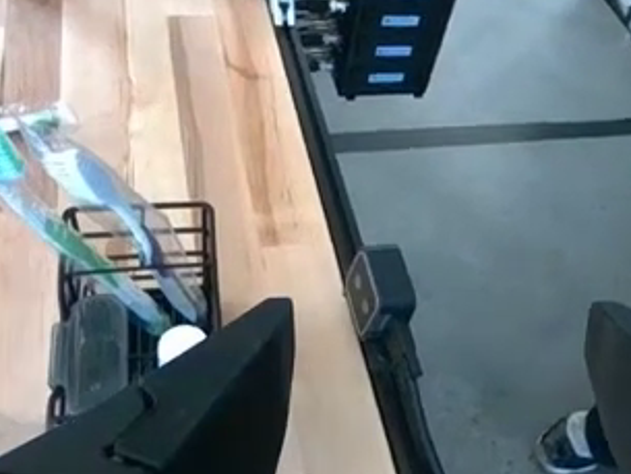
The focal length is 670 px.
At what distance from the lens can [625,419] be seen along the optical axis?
0.293 feet

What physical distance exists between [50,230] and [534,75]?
1.992 metres

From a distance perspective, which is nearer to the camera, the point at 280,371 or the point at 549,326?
the point at 280,371

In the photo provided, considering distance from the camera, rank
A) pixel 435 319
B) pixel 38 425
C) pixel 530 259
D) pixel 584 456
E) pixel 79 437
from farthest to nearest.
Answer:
pixel 530 259
pixel 435 319
pixel 584 456
pixel 38 425
pixel 79 437

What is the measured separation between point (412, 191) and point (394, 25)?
92.6 cm

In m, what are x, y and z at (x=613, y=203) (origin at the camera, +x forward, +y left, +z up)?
(1.749, -0.810, 0.090)

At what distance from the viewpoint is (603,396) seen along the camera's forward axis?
0.319ft

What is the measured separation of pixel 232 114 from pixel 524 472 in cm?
102.6

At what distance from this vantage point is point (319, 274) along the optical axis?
18.56 inches

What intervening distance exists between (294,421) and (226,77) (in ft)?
1.028

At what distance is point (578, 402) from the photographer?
137.7 centimetres

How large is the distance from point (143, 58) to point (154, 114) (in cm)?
7.1

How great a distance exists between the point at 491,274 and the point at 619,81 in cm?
101.0

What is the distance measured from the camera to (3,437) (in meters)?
0.382

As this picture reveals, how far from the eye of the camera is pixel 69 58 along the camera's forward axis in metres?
0.576

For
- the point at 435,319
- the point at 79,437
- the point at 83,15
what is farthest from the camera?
the point at 435,319

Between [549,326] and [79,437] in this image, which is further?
[549,326]

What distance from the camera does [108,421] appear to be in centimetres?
6.9

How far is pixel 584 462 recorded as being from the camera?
125.0 cm

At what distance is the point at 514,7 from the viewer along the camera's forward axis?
2291 mm

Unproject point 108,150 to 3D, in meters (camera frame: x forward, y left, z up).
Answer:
(0.519, 0.154, 0.066)

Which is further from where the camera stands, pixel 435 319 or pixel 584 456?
pixel 435 319

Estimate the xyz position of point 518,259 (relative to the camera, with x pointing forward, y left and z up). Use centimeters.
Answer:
(159.0, -49.4, -5.5)
